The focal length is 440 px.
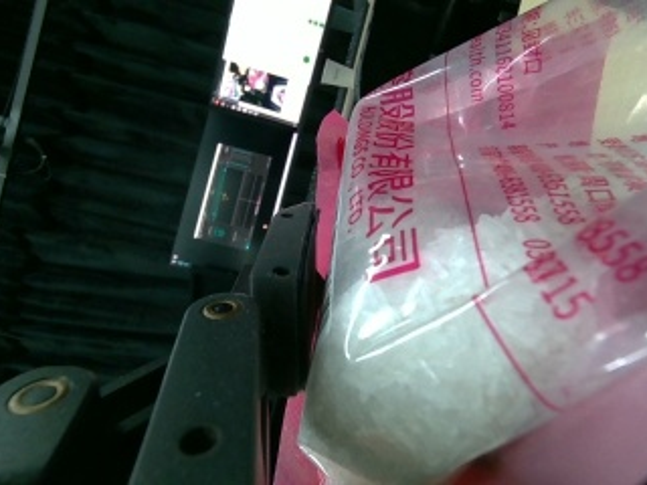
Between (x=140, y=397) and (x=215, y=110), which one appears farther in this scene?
(x=215, y=110)

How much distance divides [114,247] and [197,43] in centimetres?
87.9

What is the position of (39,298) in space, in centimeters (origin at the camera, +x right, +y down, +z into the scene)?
(-116.6, 22.9, 186.5)

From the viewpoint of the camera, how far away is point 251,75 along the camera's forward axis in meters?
1.538

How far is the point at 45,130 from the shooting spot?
178.2 centimetres

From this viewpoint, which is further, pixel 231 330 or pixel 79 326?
pixel 79 326

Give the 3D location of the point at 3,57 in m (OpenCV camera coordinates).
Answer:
(-1.237, -0.717, 1.758)

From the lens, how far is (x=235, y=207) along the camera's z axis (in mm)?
1588

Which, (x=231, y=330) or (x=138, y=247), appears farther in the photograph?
(x=138, y=247)

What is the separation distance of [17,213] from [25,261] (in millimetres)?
199

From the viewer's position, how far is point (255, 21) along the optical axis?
1514 millimetres

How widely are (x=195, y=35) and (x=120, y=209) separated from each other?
2.449ft

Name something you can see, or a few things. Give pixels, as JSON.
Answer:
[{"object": "bag", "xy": [550, 233]}]

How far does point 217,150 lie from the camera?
61.96 inches

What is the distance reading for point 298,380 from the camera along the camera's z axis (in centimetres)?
8.1

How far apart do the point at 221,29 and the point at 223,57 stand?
14.2 cm

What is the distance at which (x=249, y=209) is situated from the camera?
1590 millimetres

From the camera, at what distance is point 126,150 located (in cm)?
179.0
